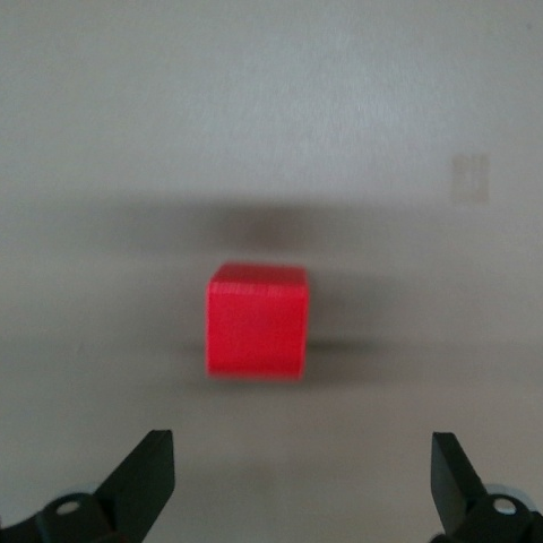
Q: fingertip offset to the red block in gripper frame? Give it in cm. 2.4 to the left / 3.8 up / 4.6 forward
